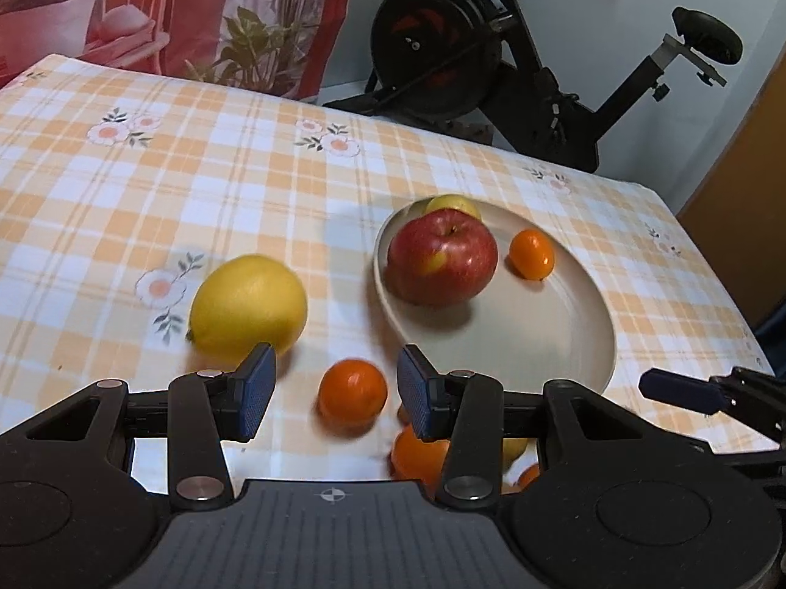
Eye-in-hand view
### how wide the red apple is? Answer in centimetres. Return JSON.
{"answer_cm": 7.0}

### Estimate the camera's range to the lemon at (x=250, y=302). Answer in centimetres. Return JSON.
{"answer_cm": 21.3}

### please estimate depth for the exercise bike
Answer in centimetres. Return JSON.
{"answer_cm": 126.5}

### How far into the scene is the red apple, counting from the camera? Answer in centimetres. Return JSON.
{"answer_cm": 26.2}

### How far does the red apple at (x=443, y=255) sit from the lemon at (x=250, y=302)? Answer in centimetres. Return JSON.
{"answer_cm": 11.6}

